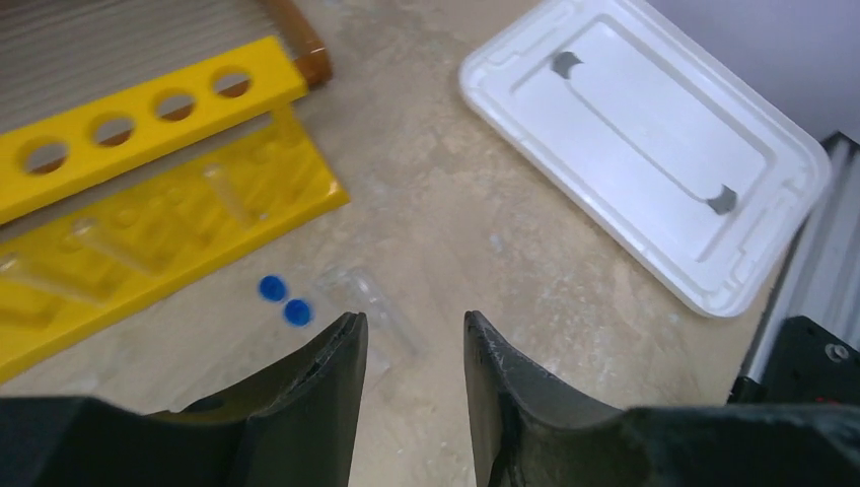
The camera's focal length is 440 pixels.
- Suppose the yellow holed rack at pixel column 204, row 235 gets bumped leftward in the photo. Does that move it toward the centre?
- No
- From the camera's view, which way, left or right, would the white lid need to slide to meet the gripper?
- Left
